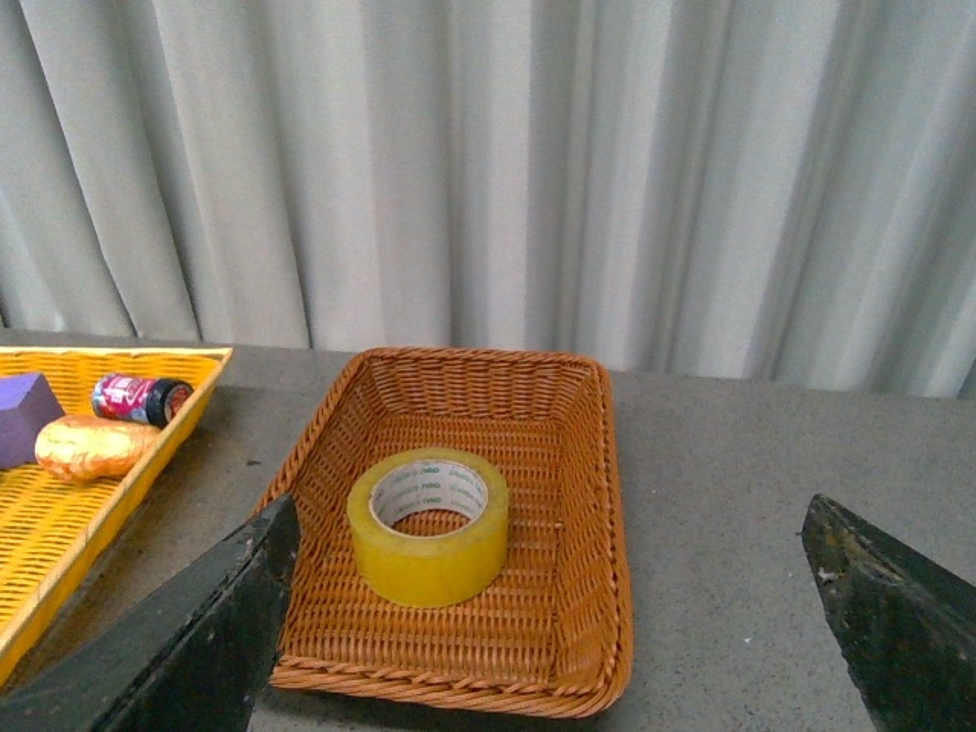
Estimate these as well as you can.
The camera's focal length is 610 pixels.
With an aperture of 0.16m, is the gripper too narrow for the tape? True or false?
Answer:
false
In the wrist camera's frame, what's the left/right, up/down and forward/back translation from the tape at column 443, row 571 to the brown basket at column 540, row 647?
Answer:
0.061m to the right, 0.046m down and 0.006m back
